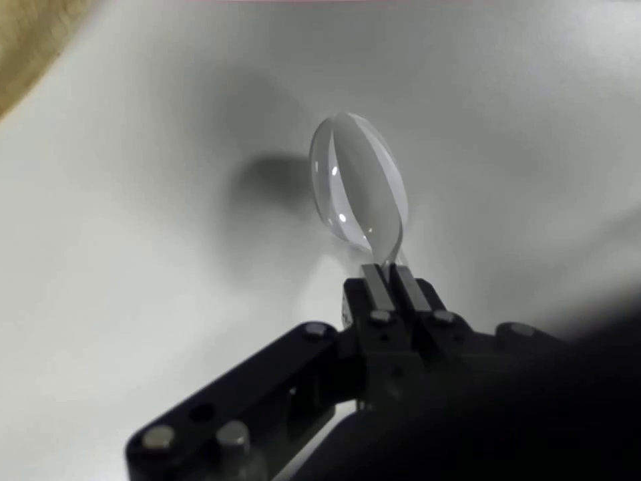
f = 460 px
Roughly how much farther back than the spot at (18,60) is the spot at (566,106)? Round it. approx. 3 inches
